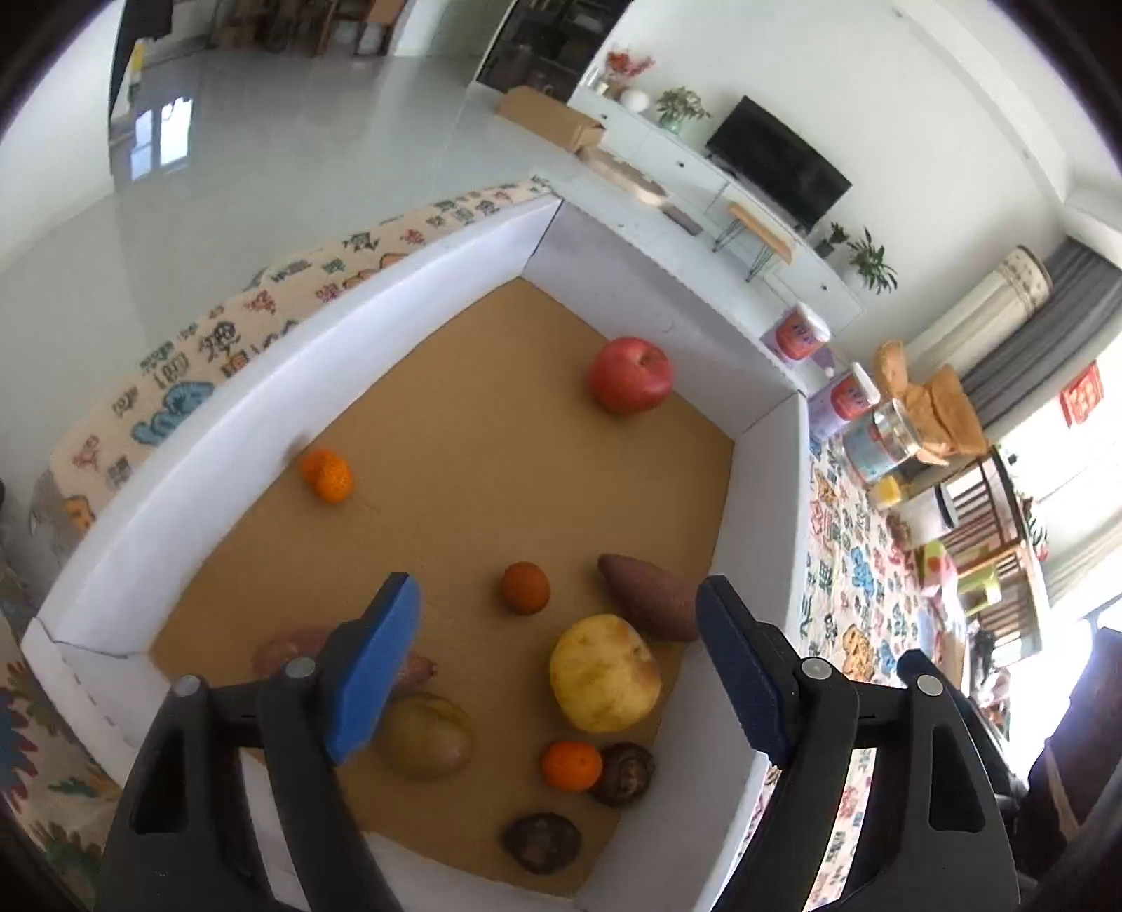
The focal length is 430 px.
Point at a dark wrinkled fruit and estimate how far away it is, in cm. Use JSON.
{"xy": [629, 765], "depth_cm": 20.9}
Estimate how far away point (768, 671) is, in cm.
7.4
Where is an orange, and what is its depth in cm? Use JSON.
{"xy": [570, 765], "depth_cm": 19.7}
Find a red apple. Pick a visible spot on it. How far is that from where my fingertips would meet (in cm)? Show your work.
Where the fingertips would meet: pixel (554, 576), depth ≈ 13.1 cm
Red apple: pixel (632, 372), depth ≈ 33.2 cm
Ahead = object depth - fingertip depth = 33.2 - 13.1 = 20.1 cm
Right of the fingertips ≈ 6.1 cm
Down from the fingertips ≈ -10.7 cm
Straight-line distance = sqrt(ahead^2 + right^2 + down^2) = sqrt(20.1^2 + 6.1^2 + (-10.7)^2) = 23.6 cm
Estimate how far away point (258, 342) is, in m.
0.258
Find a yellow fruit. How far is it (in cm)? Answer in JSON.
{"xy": [605, 679], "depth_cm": 19.8}
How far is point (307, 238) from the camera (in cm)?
111.0
